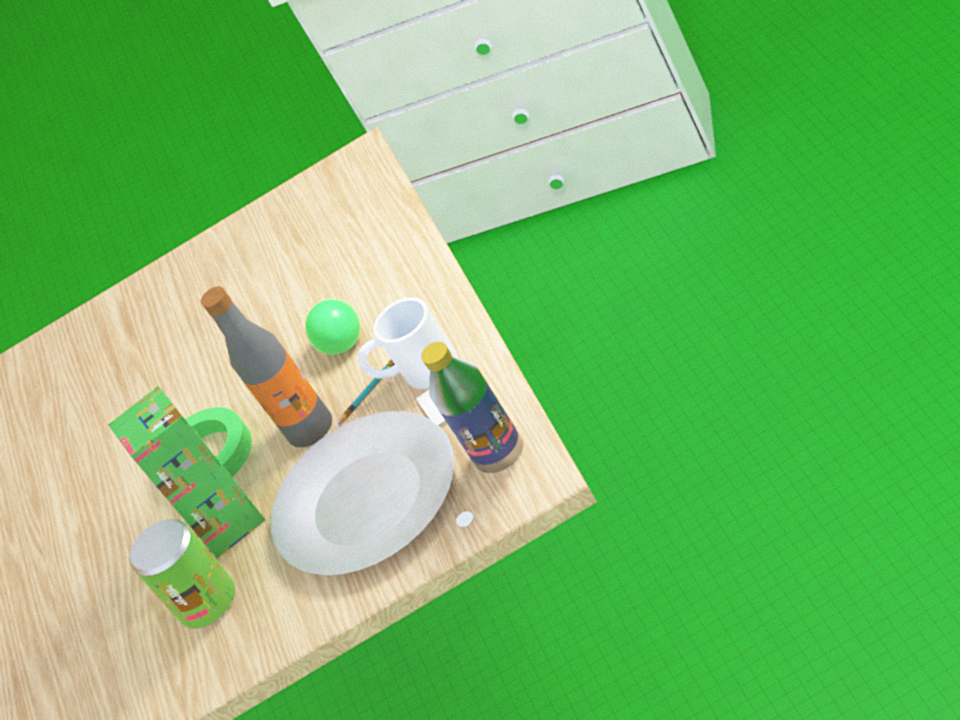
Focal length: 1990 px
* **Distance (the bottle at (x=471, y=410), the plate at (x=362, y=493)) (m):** 0.20
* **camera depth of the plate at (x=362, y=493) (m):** 2.21
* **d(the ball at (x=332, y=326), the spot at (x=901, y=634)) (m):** 0.91
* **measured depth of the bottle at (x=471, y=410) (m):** 2.09
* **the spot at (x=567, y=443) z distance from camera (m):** 3.18
